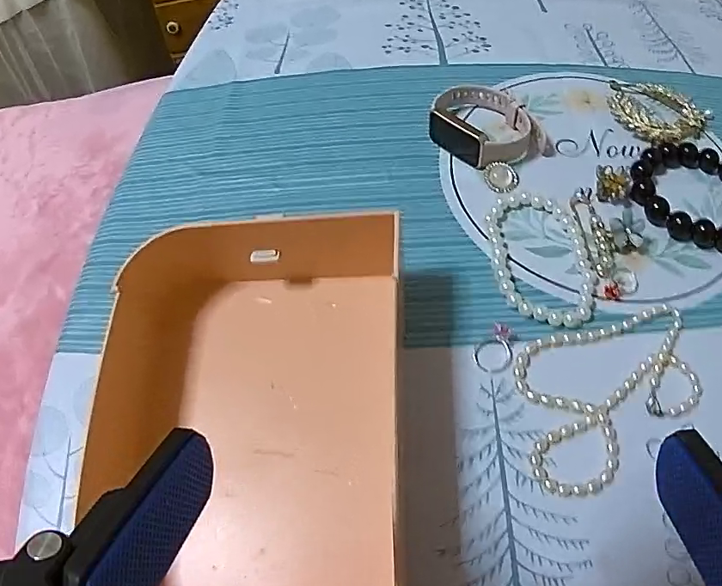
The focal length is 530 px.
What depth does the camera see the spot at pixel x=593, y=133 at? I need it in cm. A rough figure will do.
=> 31 centimetres
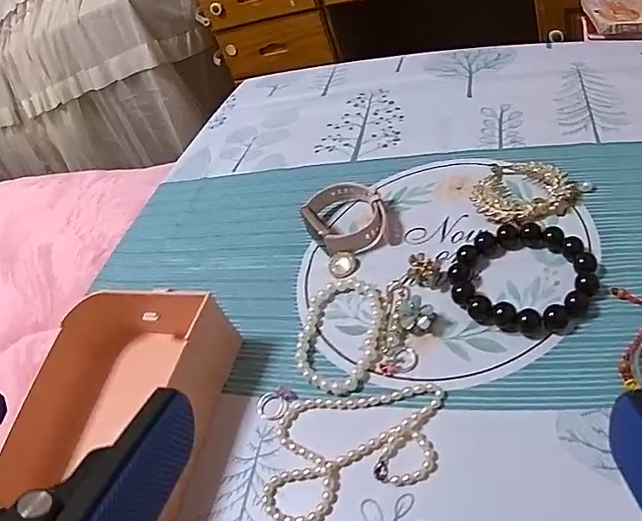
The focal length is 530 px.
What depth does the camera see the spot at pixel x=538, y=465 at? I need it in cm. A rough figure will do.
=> 23 centimetres
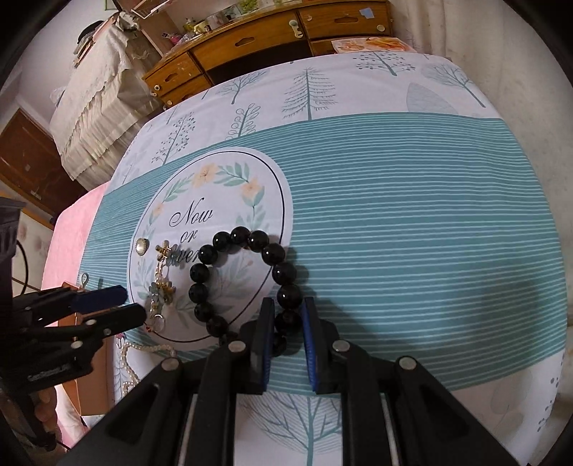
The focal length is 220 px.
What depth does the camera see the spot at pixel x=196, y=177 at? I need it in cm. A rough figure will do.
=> 22 centimetres
